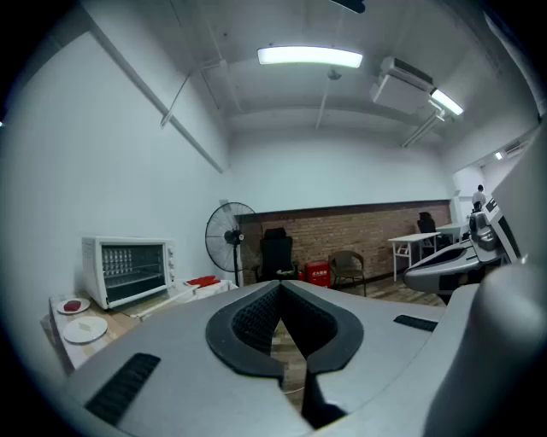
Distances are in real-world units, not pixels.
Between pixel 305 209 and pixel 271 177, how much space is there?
78.5 centimetres

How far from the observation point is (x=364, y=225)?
6.824ft

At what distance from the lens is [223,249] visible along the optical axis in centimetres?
131.4

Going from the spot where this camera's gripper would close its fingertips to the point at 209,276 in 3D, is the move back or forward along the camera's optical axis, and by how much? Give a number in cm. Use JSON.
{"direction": "forward", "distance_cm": 63.6}

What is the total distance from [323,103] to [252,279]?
3198mm

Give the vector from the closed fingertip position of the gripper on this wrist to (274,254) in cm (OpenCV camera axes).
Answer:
(-4.8, 52.0, 179.0)

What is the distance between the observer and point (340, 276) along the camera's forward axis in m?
1.577

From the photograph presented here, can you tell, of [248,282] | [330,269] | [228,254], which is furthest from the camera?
[248,282]

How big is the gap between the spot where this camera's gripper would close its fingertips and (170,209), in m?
1.258

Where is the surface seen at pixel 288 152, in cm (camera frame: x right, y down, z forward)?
(20.0, -117.6, 218.4)

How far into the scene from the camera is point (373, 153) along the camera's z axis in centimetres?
211.2

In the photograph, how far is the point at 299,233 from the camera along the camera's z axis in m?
2.130

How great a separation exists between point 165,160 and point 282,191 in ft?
5.315

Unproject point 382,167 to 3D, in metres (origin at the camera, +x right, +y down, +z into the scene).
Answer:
(2.095, -0.988, 2.058)

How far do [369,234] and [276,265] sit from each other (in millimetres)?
1755

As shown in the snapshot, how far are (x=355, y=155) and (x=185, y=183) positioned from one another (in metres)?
2.749

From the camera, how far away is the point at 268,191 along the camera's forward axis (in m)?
2.096

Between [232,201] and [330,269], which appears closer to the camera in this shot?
[330,269]

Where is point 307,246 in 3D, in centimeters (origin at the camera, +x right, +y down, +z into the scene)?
(49.8, 48.9, 208.7)

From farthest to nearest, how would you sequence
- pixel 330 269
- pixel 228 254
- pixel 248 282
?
pixel 248 282 → pixel 330 269 → pixel 228 254

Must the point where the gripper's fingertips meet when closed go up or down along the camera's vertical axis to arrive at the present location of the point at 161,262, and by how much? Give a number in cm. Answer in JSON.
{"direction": "down", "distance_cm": 17.6}

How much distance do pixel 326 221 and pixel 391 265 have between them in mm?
1624

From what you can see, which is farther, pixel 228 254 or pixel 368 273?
pixel 368 273

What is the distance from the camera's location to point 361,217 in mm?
2105

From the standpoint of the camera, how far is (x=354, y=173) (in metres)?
2.065

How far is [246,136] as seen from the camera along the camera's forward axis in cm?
229.4

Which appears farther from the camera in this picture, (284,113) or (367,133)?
(367,133)
